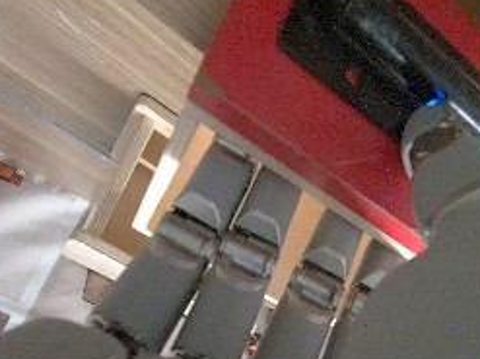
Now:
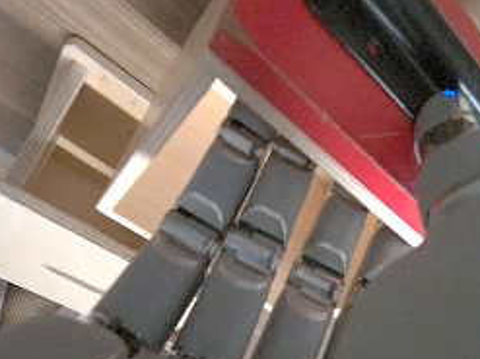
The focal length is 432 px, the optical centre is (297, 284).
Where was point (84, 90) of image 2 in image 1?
[153, 134]
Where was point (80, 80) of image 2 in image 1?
[151, 128]
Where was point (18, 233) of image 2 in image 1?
[98, 260]
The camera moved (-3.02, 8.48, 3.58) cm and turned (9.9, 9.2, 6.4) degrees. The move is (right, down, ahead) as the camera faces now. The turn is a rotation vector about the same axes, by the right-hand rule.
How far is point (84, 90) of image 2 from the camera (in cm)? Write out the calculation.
In image 1: (153, 134)
Lens distortion: small, but non-square pixels can throw off triangulation
Depth ≈ 28.4 cm
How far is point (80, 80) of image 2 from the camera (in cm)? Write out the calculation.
In image 1: (151, 128)
Lens distortion: small, but non-square pixels can throw off triangulation
Depth ≈ 27.3 cm
